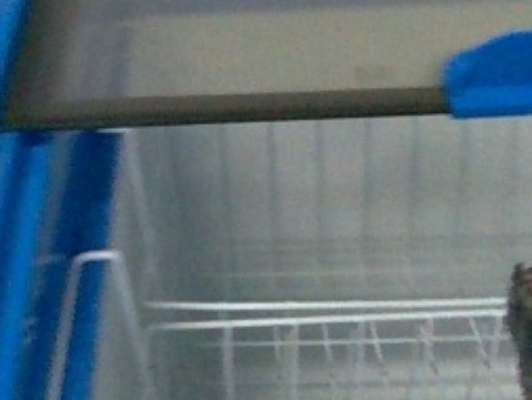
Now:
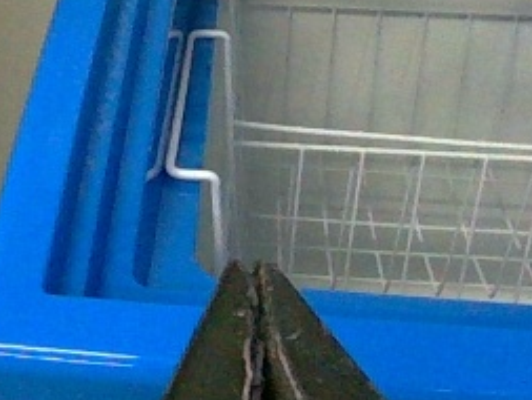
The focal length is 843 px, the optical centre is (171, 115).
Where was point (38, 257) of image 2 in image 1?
out of view
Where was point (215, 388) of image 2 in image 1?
on the gripper
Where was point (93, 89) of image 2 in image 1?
out of view
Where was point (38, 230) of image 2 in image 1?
out of view
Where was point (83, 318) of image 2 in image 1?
out of view
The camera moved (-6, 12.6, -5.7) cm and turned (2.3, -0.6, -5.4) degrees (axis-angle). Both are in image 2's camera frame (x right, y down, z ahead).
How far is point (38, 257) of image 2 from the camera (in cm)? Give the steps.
Match in image 1: out of view, so can't triangulate
Depth by eye ≈ 25.9 cm
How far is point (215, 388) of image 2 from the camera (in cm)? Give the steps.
Match in image 1: it moves with the camera, so can't triangulate
Depth by eye ≈ 7.6 cm
